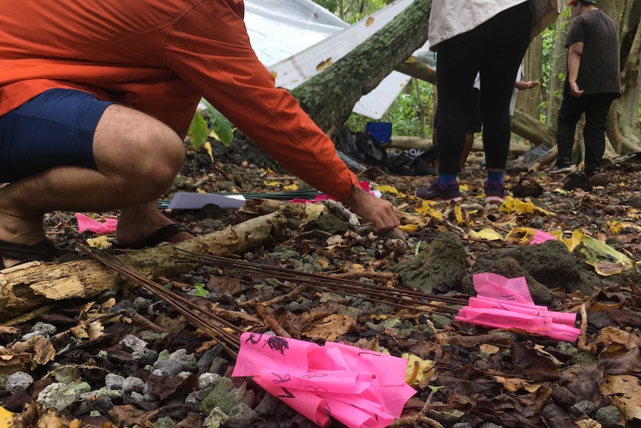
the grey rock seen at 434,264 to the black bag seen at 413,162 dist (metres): 2.64
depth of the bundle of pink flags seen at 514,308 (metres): 1.14
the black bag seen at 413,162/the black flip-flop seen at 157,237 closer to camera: black flip-flop
